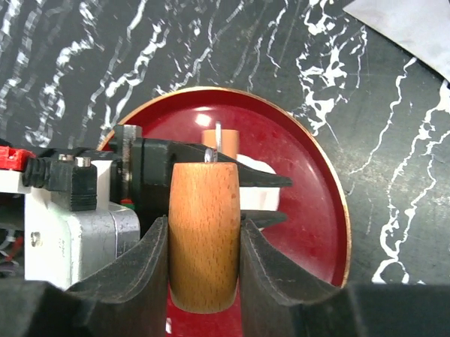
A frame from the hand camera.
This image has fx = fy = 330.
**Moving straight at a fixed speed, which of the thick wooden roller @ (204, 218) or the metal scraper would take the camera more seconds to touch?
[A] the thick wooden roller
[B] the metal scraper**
B

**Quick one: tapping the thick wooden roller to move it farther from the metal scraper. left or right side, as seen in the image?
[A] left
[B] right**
B

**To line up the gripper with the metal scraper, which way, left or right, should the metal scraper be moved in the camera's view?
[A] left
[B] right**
A

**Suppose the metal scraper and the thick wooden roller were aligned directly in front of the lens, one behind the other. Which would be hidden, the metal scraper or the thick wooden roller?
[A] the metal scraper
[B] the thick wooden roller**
A

